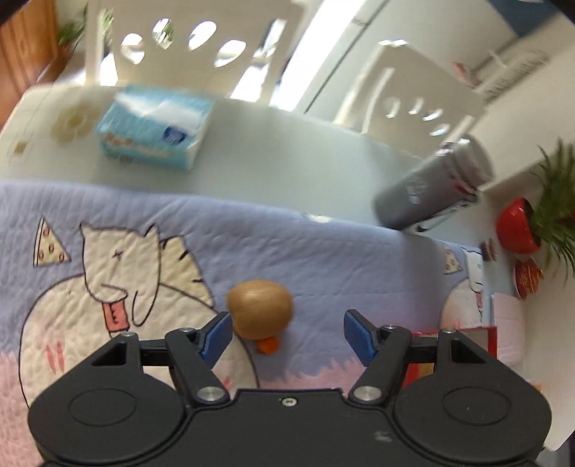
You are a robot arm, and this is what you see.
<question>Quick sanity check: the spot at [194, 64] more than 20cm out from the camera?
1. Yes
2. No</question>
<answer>1.</answer>
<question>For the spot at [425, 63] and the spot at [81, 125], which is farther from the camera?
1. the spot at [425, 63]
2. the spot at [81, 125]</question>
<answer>1.</answer>
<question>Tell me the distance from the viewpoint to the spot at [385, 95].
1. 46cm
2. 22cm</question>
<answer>1.</answer>
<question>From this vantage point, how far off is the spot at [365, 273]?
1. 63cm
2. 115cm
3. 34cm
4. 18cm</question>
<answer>3.</answer>
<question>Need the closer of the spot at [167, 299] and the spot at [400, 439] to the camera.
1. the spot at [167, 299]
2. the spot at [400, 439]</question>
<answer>2.</answer>
